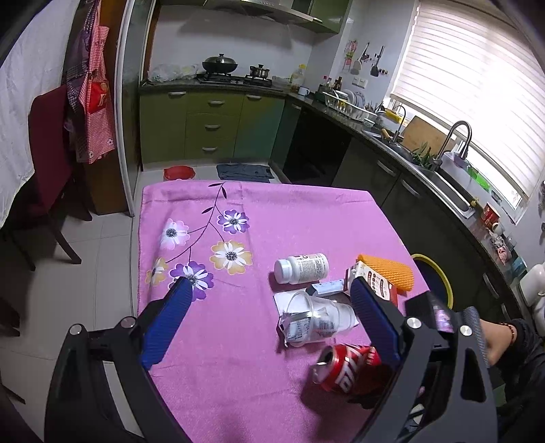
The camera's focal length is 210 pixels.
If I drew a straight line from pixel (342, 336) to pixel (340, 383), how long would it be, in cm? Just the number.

12

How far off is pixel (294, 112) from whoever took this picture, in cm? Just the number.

161

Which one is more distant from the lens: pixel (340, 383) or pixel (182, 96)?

pixel (182, 96)

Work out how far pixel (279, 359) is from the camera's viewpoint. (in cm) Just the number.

25

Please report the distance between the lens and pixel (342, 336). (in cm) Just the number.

29

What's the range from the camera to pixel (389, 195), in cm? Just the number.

98

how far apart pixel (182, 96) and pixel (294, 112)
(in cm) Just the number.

95

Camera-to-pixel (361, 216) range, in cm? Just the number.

54

